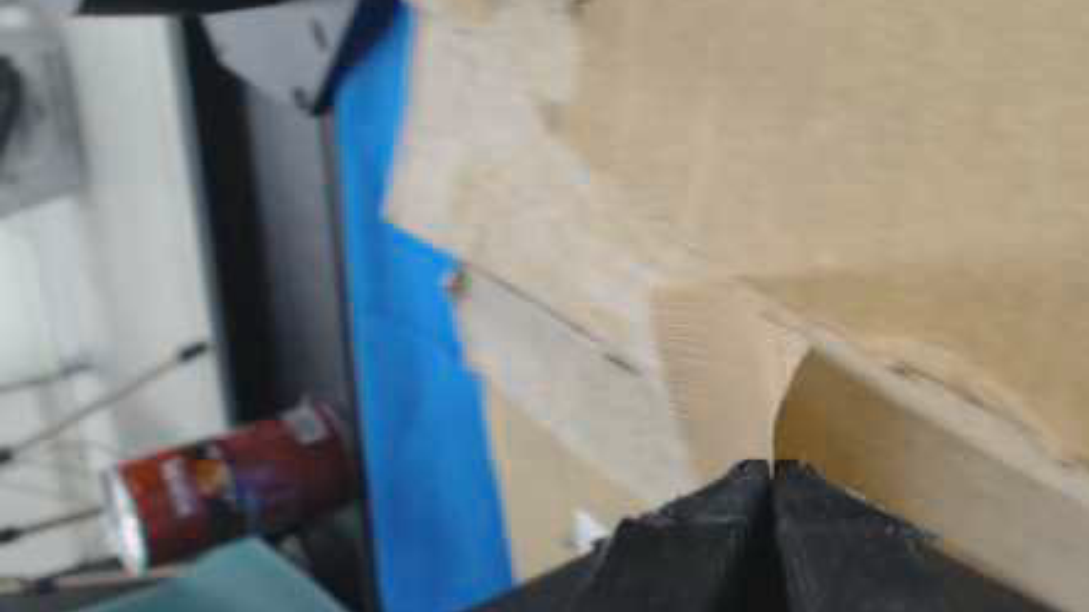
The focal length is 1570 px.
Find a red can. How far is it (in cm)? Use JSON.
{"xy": [264, 478], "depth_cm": 76.2}
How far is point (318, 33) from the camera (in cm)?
57.8
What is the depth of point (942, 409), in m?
0.19
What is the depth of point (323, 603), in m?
0.82
